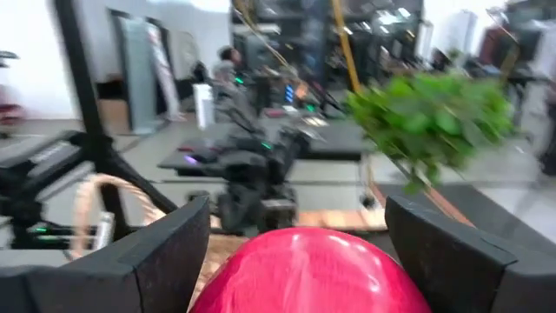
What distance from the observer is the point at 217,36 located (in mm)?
4308

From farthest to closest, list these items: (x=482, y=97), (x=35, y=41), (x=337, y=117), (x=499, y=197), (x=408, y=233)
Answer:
(x=35, y=41)
(x=499, y=197)
(x=337, y=117)
(x=482, y=97)
(x=408, y=233)

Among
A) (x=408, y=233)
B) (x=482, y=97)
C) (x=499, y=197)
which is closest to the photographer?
(x=408, y=233)

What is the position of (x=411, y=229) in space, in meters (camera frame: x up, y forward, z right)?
(-0.023, 0.091, 0.044)

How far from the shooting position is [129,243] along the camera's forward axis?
6.7cm

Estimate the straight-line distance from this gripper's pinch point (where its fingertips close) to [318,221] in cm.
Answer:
70.7

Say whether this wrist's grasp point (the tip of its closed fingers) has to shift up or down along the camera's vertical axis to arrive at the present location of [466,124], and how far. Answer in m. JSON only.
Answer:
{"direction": "up", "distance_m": 0.066}

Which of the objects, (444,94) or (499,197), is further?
(499,197)

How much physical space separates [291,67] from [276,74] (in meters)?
0.254

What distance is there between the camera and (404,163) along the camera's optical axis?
457 mm

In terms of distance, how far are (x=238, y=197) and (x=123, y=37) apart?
4175 millimetres

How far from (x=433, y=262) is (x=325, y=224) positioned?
712 mm

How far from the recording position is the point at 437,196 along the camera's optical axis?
2611mm

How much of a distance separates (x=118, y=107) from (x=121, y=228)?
12.890 ft

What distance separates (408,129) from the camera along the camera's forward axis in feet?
1.307

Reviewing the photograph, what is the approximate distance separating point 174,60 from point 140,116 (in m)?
1.084

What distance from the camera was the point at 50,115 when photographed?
165.27 inches

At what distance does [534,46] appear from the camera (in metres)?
3.733

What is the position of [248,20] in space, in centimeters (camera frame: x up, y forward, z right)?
(205.6, 413.0, -40.2)

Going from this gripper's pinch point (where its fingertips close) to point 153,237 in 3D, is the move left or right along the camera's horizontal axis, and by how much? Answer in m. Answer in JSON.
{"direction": "left", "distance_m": 0.041}

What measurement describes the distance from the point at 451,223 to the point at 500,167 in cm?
413.6

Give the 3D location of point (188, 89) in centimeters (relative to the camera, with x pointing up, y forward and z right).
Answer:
(115.6, 459.2, -142.8)

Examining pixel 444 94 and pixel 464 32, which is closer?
pixel 444 94

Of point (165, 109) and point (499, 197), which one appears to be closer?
point (499, 197)

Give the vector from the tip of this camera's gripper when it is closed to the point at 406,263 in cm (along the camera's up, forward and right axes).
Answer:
(-1.6, -1.6, 3.3)

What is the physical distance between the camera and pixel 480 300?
65 mm

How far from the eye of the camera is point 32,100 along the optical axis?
4.093m
